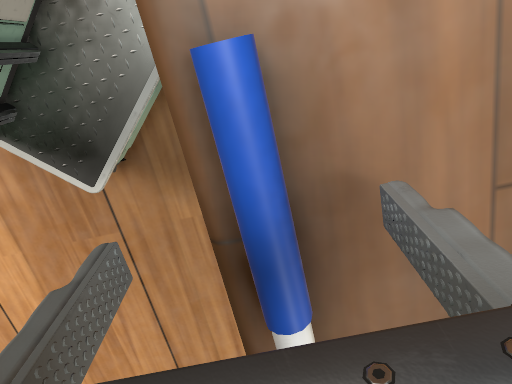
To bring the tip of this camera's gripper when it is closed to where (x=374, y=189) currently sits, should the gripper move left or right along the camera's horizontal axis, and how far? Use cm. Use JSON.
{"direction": "right", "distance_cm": 6.2}

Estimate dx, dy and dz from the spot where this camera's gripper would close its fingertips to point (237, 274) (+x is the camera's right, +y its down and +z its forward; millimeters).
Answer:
(-8, 28, 46)

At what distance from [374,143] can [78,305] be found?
5.49 inches

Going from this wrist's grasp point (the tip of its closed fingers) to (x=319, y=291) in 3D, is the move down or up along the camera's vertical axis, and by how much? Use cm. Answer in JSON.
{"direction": "down", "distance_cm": 3.9}

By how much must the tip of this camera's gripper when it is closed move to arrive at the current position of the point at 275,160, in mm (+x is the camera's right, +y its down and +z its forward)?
(11, -31, 0)

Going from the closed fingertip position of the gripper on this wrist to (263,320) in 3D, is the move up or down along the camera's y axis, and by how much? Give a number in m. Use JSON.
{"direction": "down", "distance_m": 0.058}

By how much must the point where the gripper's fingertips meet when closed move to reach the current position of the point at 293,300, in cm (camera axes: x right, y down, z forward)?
(2.1, 3.5, 2.3)

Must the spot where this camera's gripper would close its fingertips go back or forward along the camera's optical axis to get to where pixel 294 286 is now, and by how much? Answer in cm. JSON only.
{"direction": "forward", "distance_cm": 2.1}

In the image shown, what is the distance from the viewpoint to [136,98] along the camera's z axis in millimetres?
773

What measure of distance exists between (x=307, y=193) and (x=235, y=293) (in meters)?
0.072

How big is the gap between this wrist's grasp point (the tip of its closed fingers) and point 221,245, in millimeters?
44

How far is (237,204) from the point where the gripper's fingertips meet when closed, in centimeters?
1.5

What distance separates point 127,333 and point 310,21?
4.254 feet

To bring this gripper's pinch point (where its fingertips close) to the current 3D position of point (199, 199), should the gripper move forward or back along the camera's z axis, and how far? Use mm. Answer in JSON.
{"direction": "forward", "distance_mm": 34}

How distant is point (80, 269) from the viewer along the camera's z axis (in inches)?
5.31

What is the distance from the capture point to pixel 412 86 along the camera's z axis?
16.1cm

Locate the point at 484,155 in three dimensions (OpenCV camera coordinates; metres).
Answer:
(0.111, -0.018, 0.173)

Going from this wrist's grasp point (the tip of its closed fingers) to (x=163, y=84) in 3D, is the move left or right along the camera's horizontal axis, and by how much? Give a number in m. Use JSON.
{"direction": "left", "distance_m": 0.040}

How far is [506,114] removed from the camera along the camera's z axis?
0.166 metres

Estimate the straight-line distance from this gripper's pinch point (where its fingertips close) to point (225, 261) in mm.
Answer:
51
